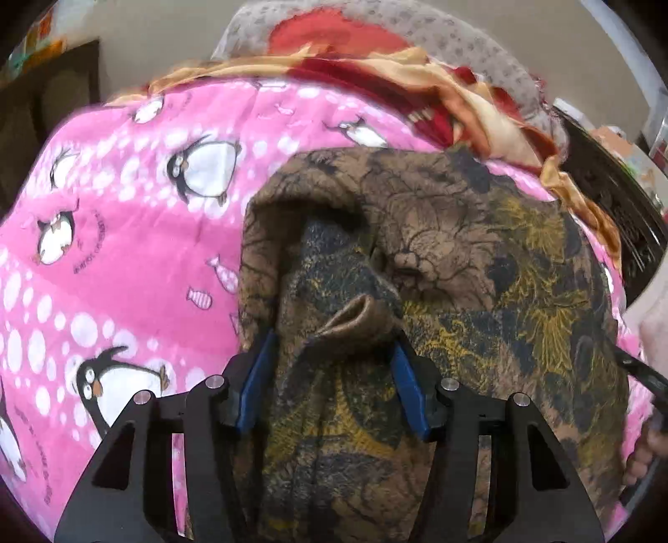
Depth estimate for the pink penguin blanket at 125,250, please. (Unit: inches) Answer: 4.2 in, roughly.
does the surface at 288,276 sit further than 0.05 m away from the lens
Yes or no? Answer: Yes.
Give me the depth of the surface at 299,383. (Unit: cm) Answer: The depth is 8.9 cm.
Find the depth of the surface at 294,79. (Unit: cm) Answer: It's 18.9 cm away.
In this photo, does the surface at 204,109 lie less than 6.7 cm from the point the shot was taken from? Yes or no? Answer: No.
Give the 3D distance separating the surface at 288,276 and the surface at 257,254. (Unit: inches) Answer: Approximately 0.7 in.
